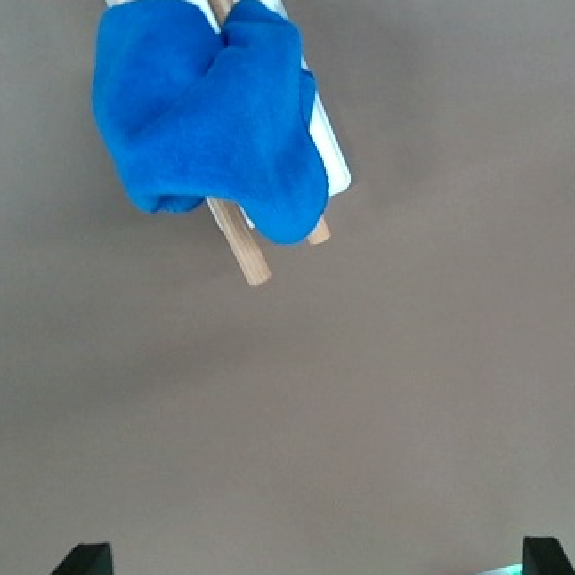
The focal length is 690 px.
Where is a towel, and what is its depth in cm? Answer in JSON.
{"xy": [203, 113], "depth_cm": 30.0}
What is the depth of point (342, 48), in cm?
48.9
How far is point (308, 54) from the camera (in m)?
0.488
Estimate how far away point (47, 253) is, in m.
0.519
